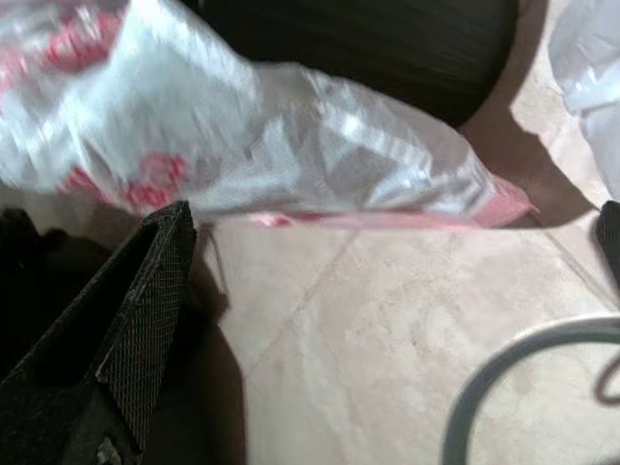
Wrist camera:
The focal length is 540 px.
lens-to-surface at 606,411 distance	32.5 centimeters
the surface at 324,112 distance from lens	24.4 centimeters
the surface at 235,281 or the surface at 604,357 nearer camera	the surface at 604,357
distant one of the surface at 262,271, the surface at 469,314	the surface at 262,271
